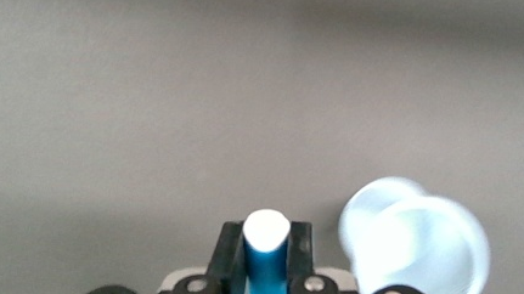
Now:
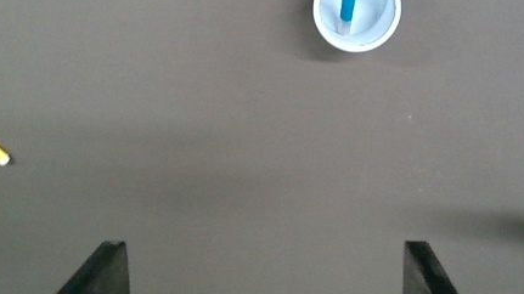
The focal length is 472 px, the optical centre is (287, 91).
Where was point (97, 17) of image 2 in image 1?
[28, 227]
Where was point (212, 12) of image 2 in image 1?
[195, 229]
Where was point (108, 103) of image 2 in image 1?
out of view
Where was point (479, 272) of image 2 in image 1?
out of view
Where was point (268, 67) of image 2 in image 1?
out of view
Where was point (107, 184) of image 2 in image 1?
out of view
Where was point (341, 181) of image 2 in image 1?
out of view
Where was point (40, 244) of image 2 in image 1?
out of view
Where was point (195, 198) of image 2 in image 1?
out of view
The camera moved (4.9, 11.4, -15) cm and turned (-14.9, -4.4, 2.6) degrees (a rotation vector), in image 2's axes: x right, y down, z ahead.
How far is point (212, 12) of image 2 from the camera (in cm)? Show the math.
In image 1: (195, 229)
Lens distortion: small
With the camera's turn undone = (195, 229) rotated by (14.9, 4.4, -2.6) degrees = (239, 105)
Disparity in y = 105 − 12 = 93 px
Pixels from centre = 105 − 91 = 14 px
Depth = (focal length × move down − pixels from centre × move ahead) / disparity = (472 × 11.4 − 14 × (-15)) / 93 = (5380.8 − (-210)) / 93 = 5590.8 / 93 = 60.1 cm
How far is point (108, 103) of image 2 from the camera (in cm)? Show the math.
In image 1: out of view, so can't triangulate
Estimated depth ≈ 62.4 cm
